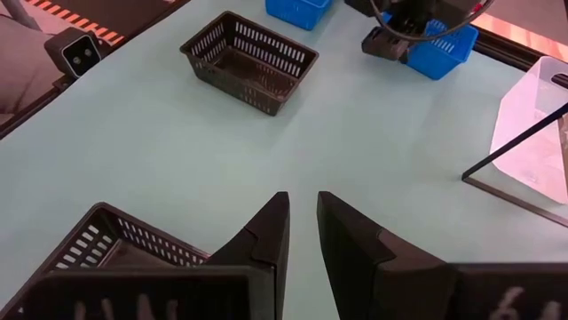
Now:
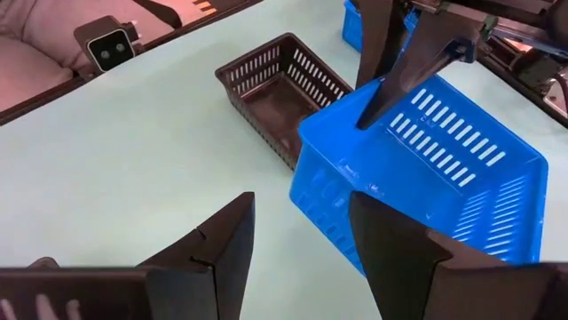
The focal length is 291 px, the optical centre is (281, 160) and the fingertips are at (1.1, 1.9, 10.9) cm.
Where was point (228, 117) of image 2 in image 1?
[199, 88]
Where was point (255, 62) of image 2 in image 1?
[208, 38]
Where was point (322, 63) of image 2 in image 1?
[263, 28]
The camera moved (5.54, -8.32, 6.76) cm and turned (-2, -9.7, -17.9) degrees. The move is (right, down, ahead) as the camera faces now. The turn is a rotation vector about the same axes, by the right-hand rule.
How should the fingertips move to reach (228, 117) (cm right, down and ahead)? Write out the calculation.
In image 1: (199, 88)
Lens distortion: small
With the camera's turn undone = (199, 88) rotated by (2, 9.7, 17.9) degrees = (276, 65)
Shift in y = 65 − 117 = -52 px
Pixels from centre = 65 − 160 = -95 px
Depth = (focal length × move down − pixels from centre × move ahead) / shift = (291 × (-8.32) − (-95) × 6.76) / (-52) = (-2421.12 − (-642.2)) / (-52) = -1778.92 / (-52) = 34.2 cm
Right of the camera = (x − centre x) × depth / focal length = (228 − 281) × 34.2 / 291 = -6.2 cm
Down from the camera = (y − centre y) × depth / focal length = (117 − 160) × 34.2 / 291 = -5.1 cm
From the fingertips = (right, down, depth) − fingertips = (-6.2, -5.1, 34.2) − (1.1, 1.9, 10.9) = (-7.3, -7.0, 23.3) cm
Between the fingers? no
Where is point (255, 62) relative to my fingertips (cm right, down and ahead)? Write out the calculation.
In image 1: (208, 38)
Lens distortion: small
With the camera's turn undone = (208, 38) rotated by (2, 9.7, 17.9) degrees = (299, 19)
Shift in x = 299 − 255 = 44 px
Pixels from centre = 299 − 281 = 18 px
Depth = (focal length × move right − pixels from centre × move ahead) / shift = (291 × 5.54 − 18 × 6.76) / 44 = (1612.14 − 121.68) / 44 = 1490.46 / 44 = 33.9 cm
Right of the camera = (x − centre x) × depth / focal length = (255 − 281) × 33.9 / 291 = -3.0 cm
Down from the camera = (y − centre y) × depth / focal length = (62 − 160) × 33.9 / 291 = -11.4 cm
From the fingertips = (right, down, depth) − fingertips = (-3.0, -11.4, 33.9) − (1.1, 1.9, 10.9) = (-4.1, -13.3, 23.0) cm
Between the fingers? no
